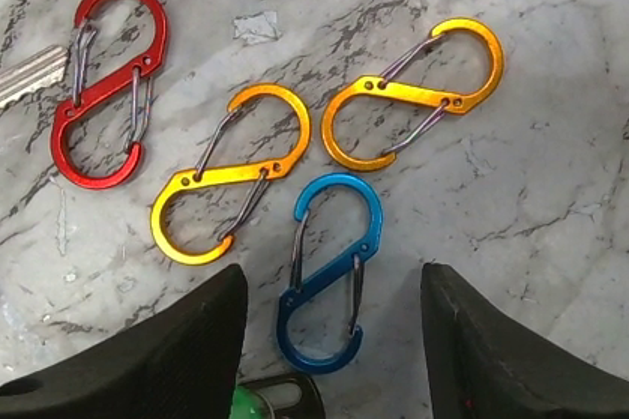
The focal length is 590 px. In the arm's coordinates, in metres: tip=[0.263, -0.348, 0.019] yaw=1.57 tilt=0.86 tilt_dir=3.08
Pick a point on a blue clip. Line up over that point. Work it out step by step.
Blue clip: at (302, 290)
Spot straight below the gripper: (334, 277)
Offset right in the image ≈ -0.008 m
Offset up in the image ≈ -0.004 m
Image right, in the arm's axes = (cos(yaw), sin(yaw)) = (cos(1.57), sin(1.57)) = (0.001, 1.000)
Image up, in the arm's axes = (-sin(yaw), cos(yaw)) = (-1.000, 0.001)
Move = offset right · image right + offset up · image up = -0.008 · (0.001, 1.000) + (-0.004) · (-1.000, 0.001) = (0.004, -0.008) m
Goal = tip + move = (0.263, -0.348) + (0.004, -0.008) = (0.267, -0.356) m
Length of the move = √(0.004² + (-0.008)²) = 0.009 m
Already lined up (within 0.02 m)? 0.009 < 0.02, so yes
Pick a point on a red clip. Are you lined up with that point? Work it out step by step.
Red clip: at (92, 98)
Spot straight below the gripper: (334, 277)
Offset right in the image ≈ -0.058 m
Offset up in the image ≈ 0.044 m
Image right, in the arm's axes = (cos(yaw), sin(yaw)) = (cos(1.57), sin(1.57)) = (0.001, 1.000)
Image up, in the arm's axes = (-sin(yaw), cos(yaw)) = (-1.000, 0.001)
Move = offset right · image right + offset up · image up = -0.058 · (0.001, 1.000) + 0.044 · (-1.000, 0.001) = (-0.044, -0.058) m
Goal = tip + move = (0.263, -0.348) + (-0.044, -0.058) = (0.219, -0.406) m
Length of the move = √((-0.044)² + (-0.058)²) = 0.073 m
Lined up (within 0.02 m)? 0.073 ≥ 0.02, so no
